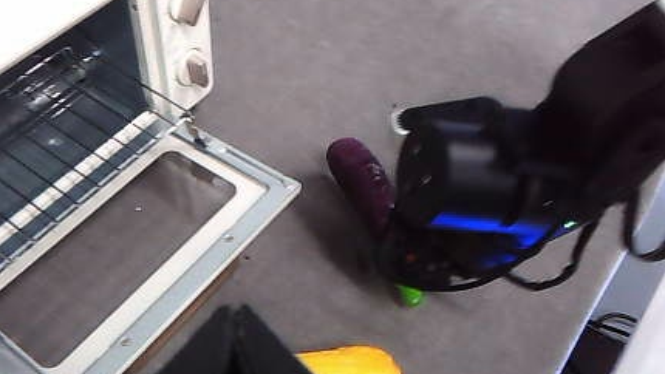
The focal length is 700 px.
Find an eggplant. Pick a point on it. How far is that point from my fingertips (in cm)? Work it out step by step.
Where the fingertips would meet: pixel (238, 356), depth: about 12.3 cm
Eggplant: pixel (359, 175), depth: about 61.6 cm
Ahead = object depth - fingertip depth = 61.6 - 12.3 = 49.3 cm
Right of the fingertips: about 11.0 cm
Down from the fingertips: about -4.1 cm
Straight-line distance = sqrt(ahead^2 + right^2 + down^2) = sqrt(49.3^2 + 11.0^2 + (-4.1)^2) = 50.7 cm
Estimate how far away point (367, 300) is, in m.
0.59
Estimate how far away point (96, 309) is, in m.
0.59
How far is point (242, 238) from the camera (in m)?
0.57
